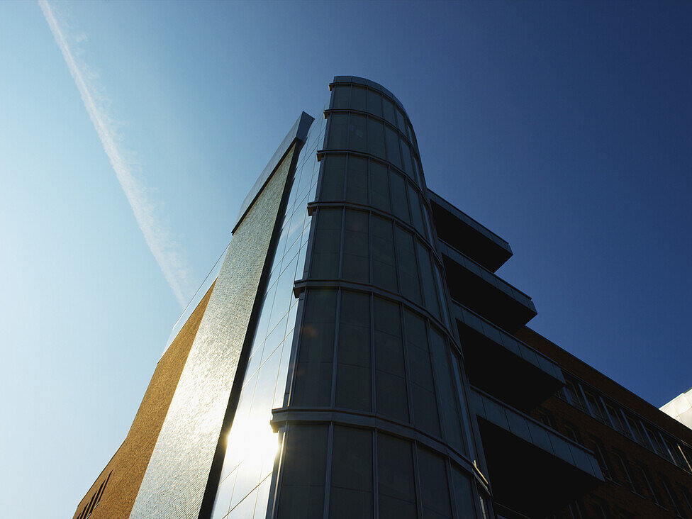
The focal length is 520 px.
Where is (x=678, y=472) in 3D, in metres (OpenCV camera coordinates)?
(18.09, 11.58, 28.50)

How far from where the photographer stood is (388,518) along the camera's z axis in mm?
8941

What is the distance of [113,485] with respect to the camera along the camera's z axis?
24648mm

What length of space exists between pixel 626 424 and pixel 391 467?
25.4 metres

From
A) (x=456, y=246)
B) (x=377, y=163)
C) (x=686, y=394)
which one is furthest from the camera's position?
(x=686, y=394)

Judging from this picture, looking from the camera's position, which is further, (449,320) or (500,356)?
(500,356)

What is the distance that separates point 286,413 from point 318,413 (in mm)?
641

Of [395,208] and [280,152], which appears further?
[280,152]

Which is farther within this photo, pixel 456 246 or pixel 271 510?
pixel 456 246

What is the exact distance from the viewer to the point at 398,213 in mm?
16681

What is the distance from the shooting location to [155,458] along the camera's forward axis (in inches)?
720

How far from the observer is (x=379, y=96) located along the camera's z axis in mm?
23491

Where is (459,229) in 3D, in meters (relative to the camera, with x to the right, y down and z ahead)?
(5.64, -1.50, 25.88)

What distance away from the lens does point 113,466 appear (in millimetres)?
28095

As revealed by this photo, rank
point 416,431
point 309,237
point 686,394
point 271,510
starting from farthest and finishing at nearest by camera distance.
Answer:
point 686,394 > point 309,237 > point 416,431 > point 271,510

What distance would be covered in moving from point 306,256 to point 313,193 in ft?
11.0

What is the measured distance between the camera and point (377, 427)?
408 inches

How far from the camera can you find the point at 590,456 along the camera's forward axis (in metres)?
17.0

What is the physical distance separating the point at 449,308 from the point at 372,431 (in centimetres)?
649

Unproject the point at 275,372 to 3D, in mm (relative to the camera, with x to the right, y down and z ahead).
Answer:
(-1625, 2601, 11940)

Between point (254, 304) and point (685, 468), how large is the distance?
1143 inches

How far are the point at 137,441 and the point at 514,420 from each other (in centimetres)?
1752

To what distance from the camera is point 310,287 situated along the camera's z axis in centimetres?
1315
